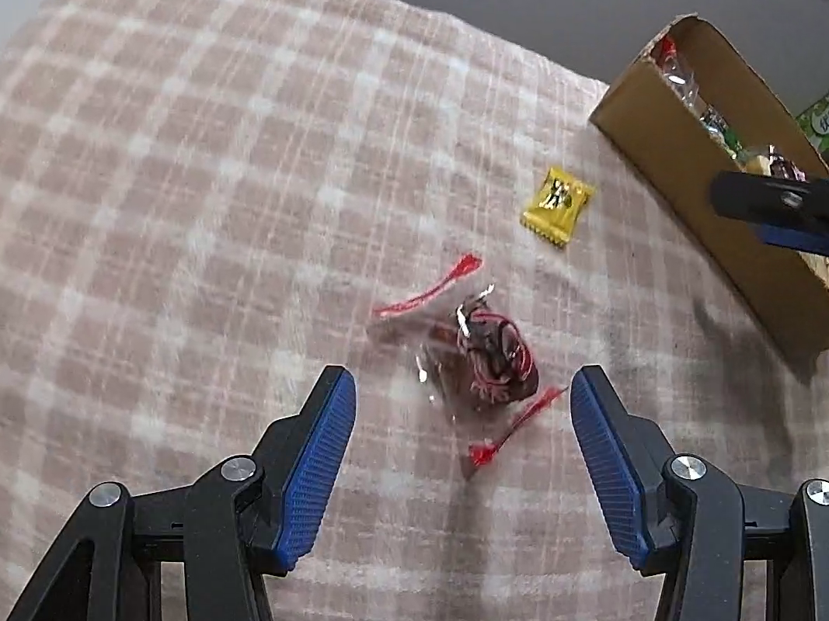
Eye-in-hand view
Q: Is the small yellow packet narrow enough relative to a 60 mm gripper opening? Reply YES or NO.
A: YES
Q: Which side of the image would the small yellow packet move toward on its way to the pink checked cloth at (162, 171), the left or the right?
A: Left
